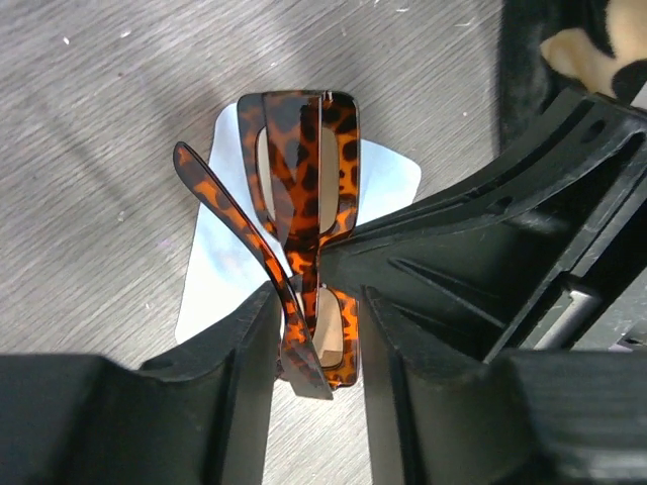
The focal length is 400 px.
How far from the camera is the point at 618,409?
0.104 feet

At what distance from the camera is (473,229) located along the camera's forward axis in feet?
0.456

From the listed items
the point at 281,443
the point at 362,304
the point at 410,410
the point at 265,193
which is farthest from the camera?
the point at 281,443

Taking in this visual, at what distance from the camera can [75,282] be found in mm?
178

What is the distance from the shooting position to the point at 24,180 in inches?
6.20

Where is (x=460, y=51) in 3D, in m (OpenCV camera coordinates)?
(0.085, -0.120, 0.245)

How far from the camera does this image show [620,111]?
0.107 metres

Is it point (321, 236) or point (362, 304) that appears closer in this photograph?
point (362, 304)

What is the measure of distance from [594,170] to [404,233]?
0.204 ft

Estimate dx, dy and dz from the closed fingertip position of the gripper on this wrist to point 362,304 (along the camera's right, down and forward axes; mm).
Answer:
(15, 3, -16)

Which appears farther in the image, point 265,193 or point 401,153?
point 401,153

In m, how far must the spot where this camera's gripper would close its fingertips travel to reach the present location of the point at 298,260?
0.017

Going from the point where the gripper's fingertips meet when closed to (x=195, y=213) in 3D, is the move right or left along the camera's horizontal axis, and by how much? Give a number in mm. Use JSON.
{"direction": "left", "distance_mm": 61}

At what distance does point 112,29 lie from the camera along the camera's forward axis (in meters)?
0.156

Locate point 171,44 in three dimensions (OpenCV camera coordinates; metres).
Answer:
(-0.065, -0.085, 0.168)

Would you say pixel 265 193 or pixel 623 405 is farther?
pixel 265 193

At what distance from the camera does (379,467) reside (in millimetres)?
94

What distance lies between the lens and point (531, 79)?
25.7 centimetres

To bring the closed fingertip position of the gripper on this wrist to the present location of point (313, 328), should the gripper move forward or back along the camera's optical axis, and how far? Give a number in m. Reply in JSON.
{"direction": "forward", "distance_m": 0.026}

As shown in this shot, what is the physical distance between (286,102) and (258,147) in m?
0.021

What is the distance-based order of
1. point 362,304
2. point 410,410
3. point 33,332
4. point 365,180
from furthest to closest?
point 365,180
point 33,332
point 362,304
point 410,410

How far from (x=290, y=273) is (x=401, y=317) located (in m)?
0.067

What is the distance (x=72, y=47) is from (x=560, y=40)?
0.280 meters

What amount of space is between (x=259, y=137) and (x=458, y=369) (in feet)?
0.352

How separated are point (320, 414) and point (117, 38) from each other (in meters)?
0.256

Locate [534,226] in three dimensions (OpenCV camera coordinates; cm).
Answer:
(6.9, -0.6, 13.0)

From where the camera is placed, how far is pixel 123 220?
18.1 cm
